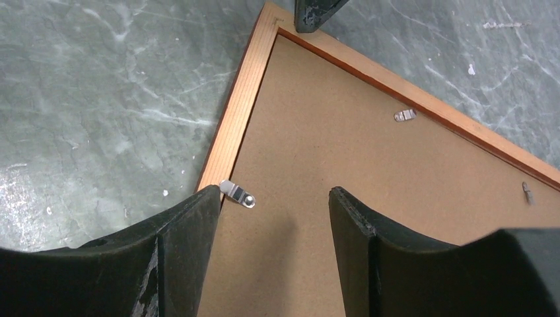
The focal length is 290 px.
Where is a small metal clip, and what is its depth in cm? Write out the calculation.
Position in the image: (236, 193)
Opposite edges: (221, 183), (254, 204)
Size in the image = √((254 − 221)² + (204 − 183)²) = 39 px
Real size ≈ 2.3 cm
Depth = focal length × real size / size in the image = 290 × 2.3 / 39 = 17.1 cm
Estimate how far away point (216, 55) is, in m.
0.187
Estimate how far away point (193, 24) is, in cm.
18.3
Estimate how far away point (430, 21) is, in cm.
28.2
